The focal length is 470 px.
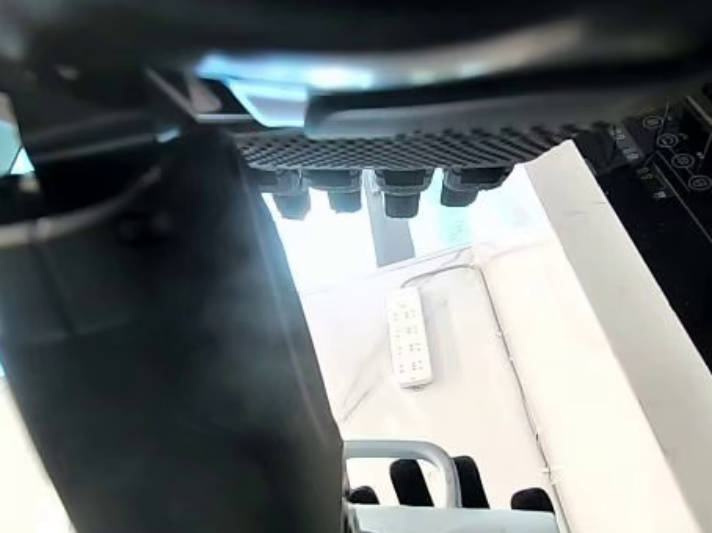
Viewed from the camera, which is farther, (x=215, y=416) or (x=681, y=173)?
(x=681, y=173)

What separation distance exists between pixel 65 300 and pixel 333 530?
0.052 m

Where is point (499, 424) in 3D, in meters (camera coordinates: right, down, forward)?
(0.241, 0.267, 0.779)

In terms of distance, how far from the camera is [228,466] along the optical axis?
2.31 inches

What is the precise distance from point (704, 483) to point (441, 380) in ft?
2.211

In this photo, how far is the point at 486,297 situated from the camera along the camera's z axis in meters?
0.936

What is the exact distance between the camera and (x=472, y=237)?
1.032 meters

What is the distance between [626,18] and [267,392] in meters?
0.059

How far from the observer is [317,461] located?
0.071 m

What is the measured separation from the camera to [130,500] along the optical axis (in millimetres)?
55

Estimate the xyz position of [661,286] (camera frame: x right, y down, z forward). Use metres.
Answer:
(0.192, 0.013, 0.295)

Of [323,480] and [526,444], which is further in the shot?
[526,444]

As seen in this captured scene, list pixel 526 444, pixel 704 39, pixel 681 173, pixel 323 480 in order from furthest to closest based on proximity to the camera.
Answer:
pixel 526 444 > pixel 681 173 > pixel 323 480 > pixel 704 39

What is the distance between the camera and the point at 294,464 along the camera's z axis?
66 millimetres

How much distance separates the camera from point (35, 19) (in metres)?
0.049

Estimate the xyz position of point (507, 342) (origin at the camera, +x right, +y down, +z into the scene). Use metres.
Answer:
(0.272, 0.138, 0.842)

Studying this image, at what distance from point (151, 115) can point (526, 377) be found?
76.5 centimetres

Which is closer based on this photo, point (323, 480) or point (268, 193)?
point (323, 480)

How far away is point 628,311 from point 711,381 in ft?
0.169

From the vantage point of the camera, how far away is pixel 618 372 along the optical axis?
0.241 meters

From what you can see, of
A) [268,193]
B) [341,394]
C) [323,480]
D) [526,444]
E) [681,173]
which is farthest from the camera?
[341,394]

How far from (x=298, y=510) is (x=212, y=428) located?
0.063 ft

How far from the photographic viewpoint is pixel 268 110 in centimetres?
6.5
